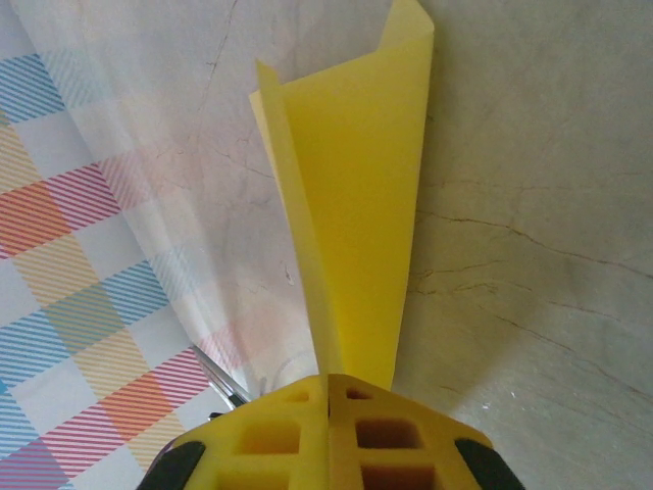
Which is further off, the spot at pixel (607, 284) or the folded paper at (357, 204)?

folded paper at (357, 204)

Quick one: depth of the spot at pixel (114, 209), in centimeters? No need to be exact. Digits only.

65

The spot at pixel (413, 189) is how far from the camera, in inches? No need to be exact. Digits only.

4

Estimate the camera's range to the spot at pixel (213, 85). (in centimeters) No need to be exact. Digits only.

16

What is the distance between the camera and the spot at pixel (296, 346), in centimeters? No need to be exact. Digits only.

22

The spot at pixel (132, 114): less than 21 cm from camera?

No

